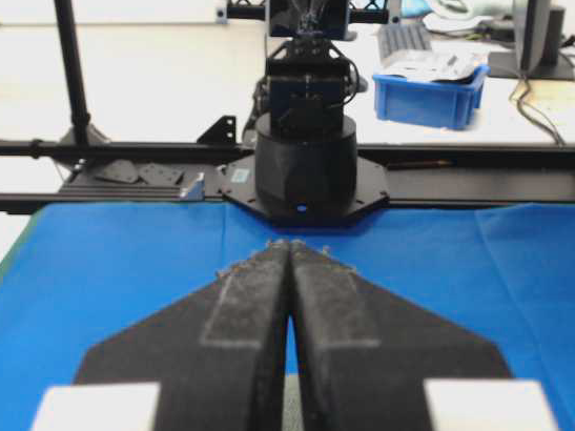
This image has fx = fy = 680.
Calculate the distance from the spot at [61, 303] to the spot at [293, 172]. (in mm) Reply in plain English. distance from the spot at [61, 303] to the spot at [293, 172] is roughly 279 mm
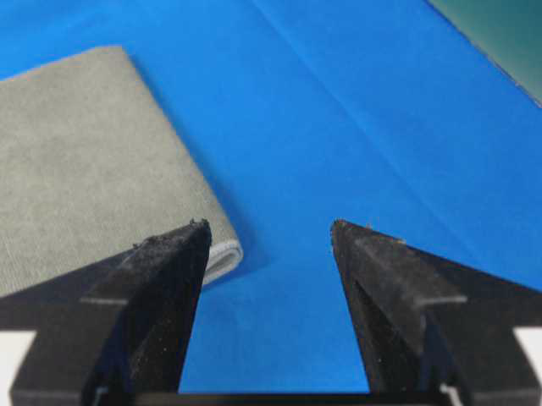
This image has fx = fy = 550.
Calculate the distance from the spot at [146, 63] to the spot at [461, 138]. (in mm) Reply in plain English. distance from the spot at [146, 63] to the spot at [461, 138] is roughly 261 mm
